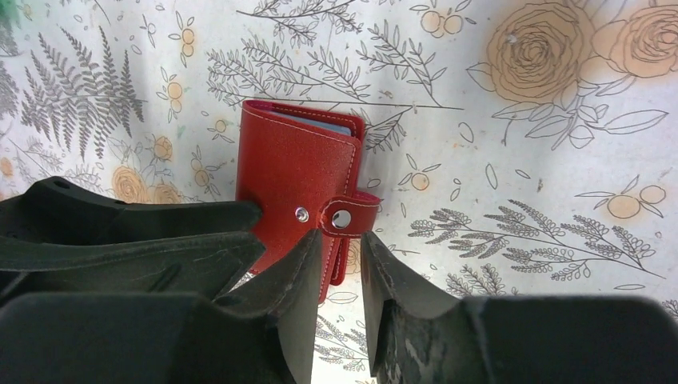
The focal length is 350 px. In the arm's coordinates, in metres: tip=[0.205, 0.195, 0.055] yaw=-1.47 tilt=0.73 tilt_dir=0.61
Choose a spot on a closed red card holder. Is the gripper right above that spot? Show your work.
Closed red card holder: at (296, 168)
Going straight down, the gripper lands at: (366, 216)
Error right in the image ≈ -0.042 m
Error up in the image ≈ 0.022 m
Image right, in the arm's axes = (cos(yaw), sin(yaw)) = (cos(-1.47), sin(-1.47)) = (0.101, -0.995)
Image up, in the arm's axes = (-sin(yaw), cos(yaw)) = (0.995, 0.101)
Move = error right × image right + error up × image up = -0.042 × (0.101, -0.995) + 0.022 × (0.995, 0.101) = (0.018, 0.044) m
New position = tip + move = (0.205, 0.195) + (0.018, 0.044) = (0.223, 0.239) m
Distance to move = √(0.018² + 0.044²) = 0.048 m
Lined up (within 0.02 m)? 0.048 ≥ 0.02, so no
